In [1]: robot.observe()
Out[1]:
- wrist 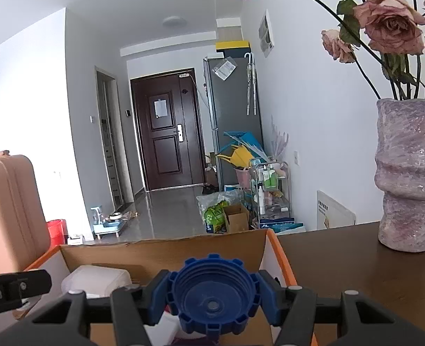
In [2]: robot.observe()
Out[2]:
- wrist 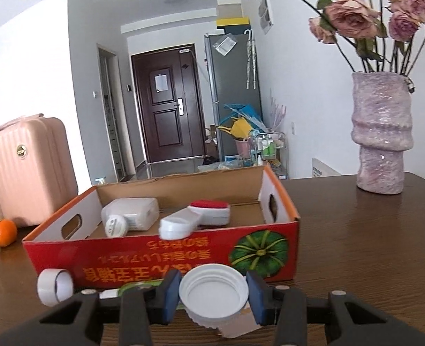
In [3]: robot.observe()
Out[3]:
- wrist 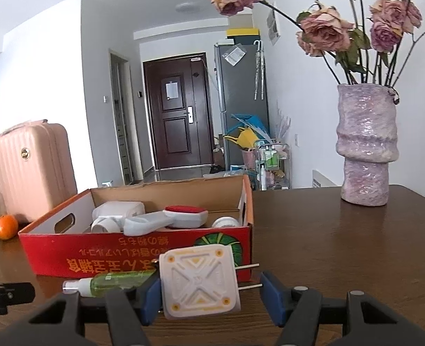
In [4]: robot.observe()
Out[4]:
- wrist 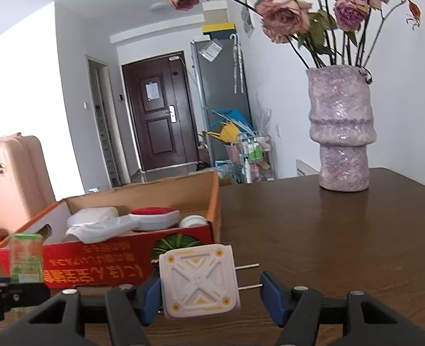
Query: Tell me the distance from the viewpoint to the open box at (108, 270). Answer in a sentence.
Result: I'd estimate 0.27 metres.
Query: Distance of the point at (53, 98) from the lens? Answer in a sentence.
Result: The point at (53, 98) sits about 2.43 metres away.
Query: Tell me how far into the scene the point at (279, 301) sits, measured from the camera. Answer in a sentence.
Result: I'd estimate 0.09 metres.
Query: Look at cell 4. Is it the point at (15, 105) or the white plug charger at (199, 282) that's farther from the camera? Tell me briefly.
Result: Farther: the point at (15, 105)
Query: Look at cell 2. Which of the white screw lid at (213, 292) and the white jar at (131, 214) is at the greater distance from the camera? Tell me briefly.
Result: The white jar.
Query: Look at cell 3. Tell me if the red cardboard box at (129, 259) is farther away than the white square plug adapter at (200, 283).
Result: Yes
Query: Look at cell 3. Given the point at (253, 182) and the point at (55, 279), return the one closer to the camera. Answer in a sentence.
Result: The point at (55, 279) sits closer.
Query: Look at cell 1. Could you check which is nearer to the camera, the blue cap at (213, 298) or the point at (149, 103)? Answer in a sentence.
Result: The blue cap at (213, 298) sits closer.
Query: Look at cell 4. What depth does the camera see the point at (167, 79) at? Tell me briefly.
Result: 4.54 metres.
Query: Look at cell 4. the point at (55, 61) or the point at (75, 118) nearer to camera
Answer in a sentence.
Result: That would be the point at (55, 61).
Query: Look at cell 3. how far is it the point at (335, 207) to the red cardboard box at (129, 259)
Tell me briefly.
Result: About 0.39 metres apart.
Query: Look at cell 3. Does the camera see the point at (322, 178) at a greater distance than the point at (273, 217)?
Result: Yes
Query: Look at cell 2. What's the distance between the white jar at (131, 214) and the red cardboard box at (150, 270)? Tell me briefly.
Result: Best guess: 0.16 metres.
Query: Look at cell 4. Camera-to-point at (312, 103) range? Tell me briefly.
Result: About 0.47 metres from the camera.
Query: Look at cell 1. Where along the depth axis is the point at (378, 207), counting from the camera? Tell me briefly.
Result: Close to 0.77 metres.
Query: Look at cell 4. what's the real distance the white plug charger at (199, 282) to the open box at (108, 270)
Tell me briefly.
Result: 0.19 metres or so.
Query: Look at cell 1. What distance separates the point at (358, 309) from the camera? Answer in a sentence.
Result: The camera is 0.07 metres from the point at (358, 309).
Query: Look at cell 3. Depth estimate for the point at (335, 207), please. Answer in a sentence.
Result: I'd say 0.47 metres.
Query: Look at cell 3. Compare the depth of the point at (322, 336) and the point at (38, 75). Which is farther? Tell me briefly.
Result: The point at (38, 75), by depth.
